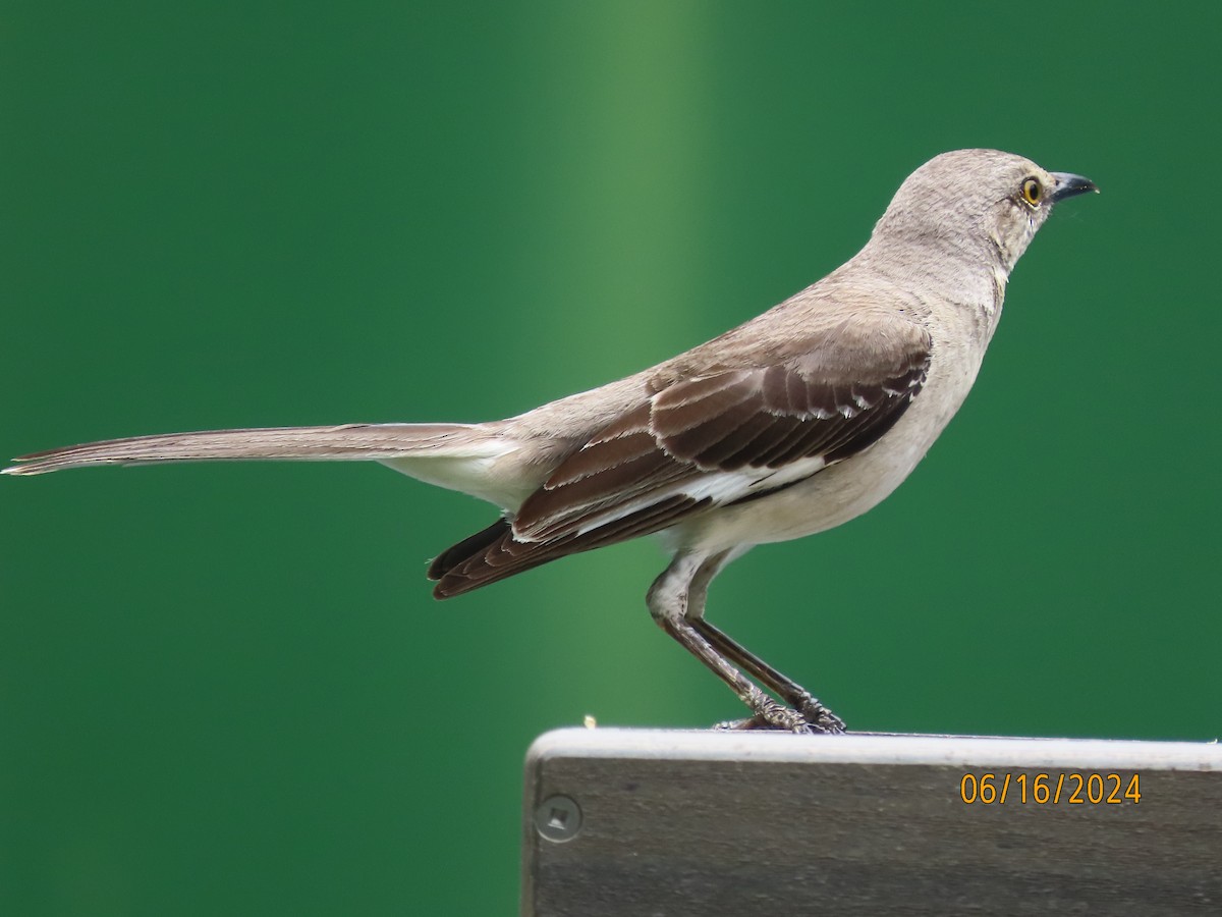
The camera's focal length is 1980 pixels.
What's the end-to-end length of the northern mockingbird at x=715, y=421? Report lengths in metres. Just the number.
0.225
